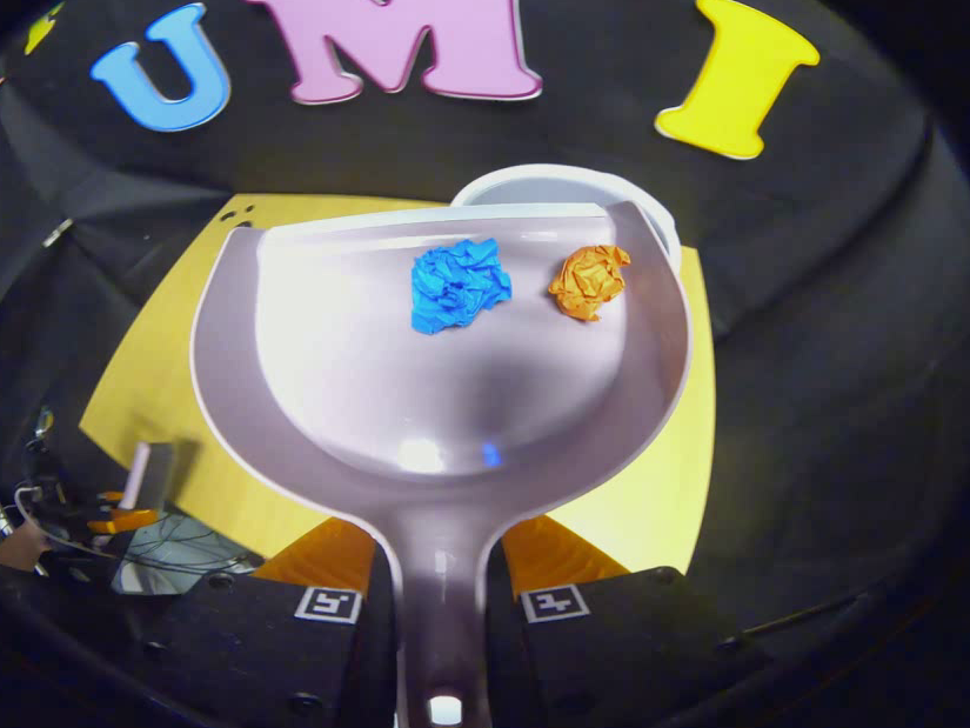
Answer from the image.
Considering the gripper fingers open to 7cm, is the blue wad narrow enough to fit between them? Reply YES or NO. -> YES.
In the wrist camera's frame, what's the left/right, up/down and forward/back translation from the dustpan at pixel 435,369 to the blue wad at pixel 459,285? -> 1.1cm right / 4.2cm up / 0.6cm forward.
